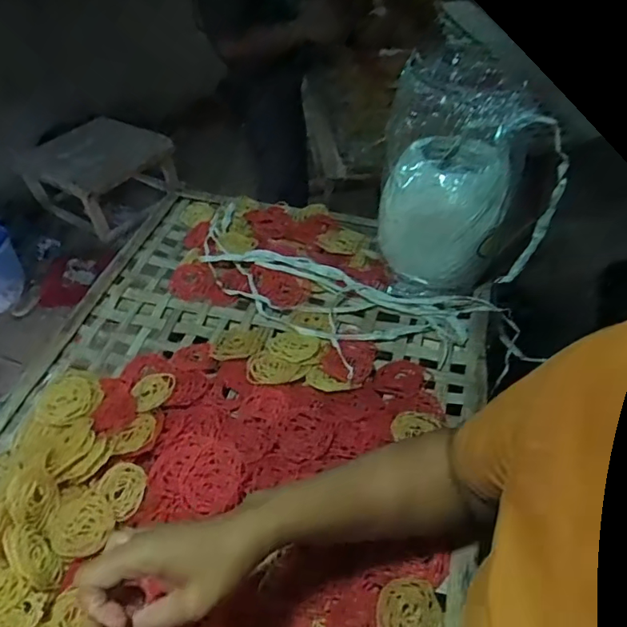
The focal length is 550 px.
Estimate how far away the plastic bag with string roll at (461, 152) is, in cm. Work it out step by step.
Edge pixels: (466, 40), (466, 293)
Real size ≈ 33.8 cm
Apparent size = 293 - 40 = 253 px
Distance from the camera = focal length * real size / apparent size = 550 * 33.8 / 253 = 73.5 cm
